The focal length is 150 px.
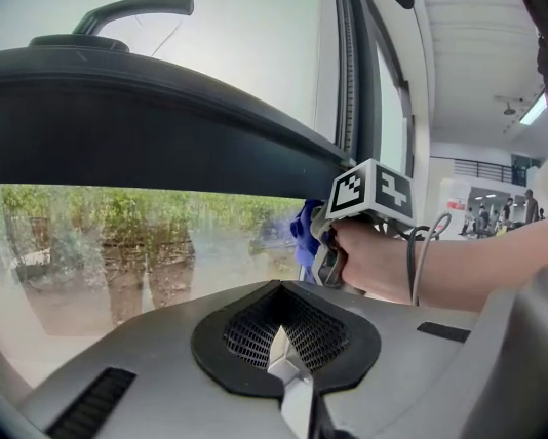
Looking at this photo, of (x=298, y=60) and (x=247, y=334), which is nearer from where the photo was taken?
(x=247, y=334)

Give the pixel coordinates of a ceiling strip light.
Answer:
(534,109)

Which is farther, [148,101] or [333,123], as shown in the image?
[333,123]

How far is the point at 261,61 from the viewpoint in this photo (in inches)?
6.22

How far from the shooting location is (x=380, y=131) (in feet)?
0.867

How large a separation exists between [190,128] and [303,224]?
247 mm

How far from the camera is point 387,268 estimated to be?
0.146 metres

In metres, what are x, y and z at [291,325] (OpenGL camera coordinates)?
(0.012, -0.074, -0.098)

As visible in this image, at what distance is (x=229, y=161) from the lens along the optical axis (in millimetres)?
134

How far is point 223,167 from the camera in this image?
5.22 inches

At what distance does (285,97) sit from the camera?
0.211 meters

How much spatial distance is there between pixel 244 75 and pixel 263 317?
26.0cm

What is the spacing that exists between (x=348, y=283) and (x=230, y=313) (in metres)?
0.175

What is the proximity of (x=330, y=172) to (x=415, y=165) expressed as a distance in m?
2.477

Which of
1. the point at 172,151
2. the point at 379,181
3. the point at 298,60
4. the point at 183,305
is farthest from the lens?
the point at 298,60

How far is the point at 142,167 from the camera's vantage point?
9.0 centimetres

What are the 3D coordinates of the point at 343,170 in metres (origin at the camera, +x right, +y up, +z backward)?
(0.135, 0.093, -0.276)

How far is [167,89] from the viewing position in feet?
0.242
